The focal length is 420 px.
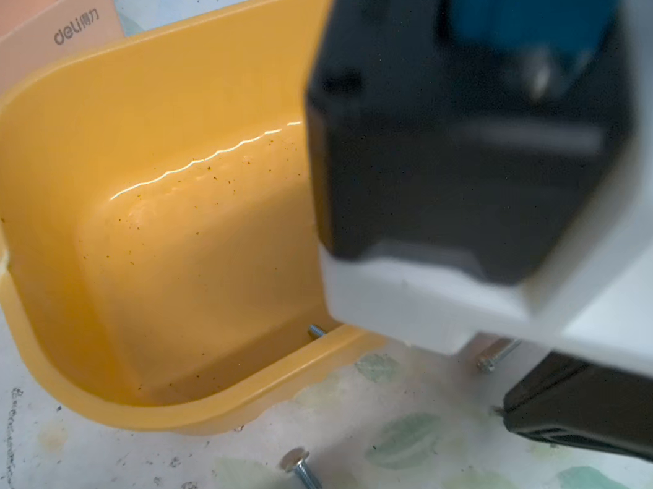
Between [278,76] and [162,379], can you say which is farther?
[278,76]

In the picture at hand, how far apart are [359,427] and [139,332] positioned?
107 millimetres

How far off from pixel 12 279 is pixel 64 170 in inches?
3.43

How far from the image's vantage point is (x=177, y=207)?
225mm

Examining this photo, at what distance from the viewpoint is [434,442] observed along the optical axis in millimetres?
168

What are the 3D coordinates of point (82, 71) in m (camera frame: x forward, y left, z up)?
(0.194, 0.107, 0.069)

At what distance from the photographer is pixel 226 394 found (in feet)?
0.375

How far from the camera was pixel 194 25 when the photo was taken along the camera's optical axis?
209 mm

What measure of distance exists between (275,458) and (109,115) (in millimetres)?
170

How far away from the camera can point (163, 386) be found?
174mm

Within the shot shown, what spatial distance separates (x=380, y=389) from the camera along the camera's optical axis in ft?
0.590

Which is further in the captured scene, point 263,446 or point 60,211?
point 60,211

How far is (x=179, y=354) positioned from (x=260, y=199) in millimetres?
89

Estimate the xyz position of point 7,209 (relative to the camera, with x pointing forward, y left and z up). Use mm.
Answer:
(156, 117, 11)

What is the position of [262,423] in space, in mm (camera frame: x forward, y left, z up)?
(171, 27, -72)

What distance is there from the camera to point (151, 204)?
226mm

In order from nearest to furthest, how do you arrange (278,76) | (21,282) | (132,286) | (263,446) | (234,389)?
(234,389)
(21,282)
(263,446)
(132,286)
(278,76)

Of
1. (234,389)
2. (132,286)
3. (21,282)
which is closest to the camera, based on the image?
(234,389)

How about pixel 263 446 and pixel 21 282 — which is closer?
pixel 21 282

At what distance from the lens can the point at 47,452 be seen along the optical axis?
0.162 meters

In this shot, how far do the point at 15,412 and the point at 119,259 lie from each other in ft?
0.248

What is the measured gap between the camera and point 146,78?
21.2cm

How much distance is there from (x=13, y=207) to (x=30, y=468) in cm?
9.7
